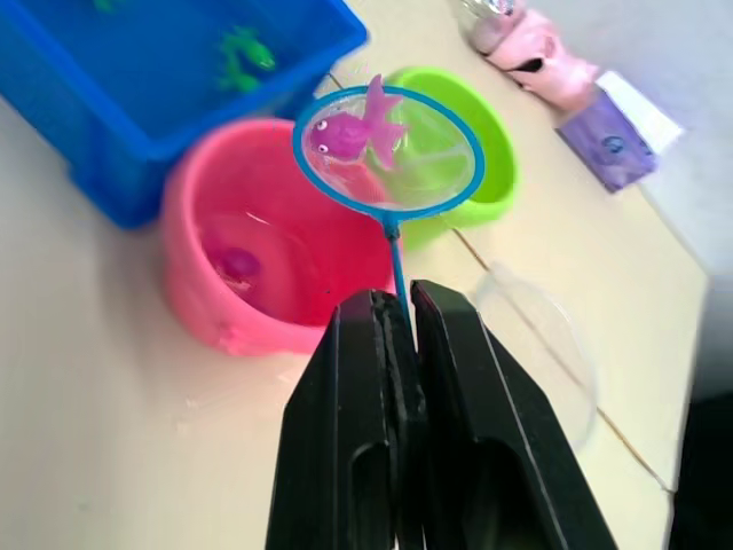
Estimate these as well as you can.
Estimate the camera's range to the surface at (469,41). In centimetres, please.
54.4 centimetres

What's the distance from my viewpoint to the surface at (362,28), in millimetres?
291 millimetres

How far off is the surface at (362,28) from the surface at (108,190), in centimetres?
18.6 centimetres

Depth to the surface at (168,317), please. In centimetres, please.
23.8 centimetres

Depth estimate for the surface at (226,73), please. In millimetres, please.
305 millimetres

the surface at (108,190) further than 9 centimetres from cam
yes

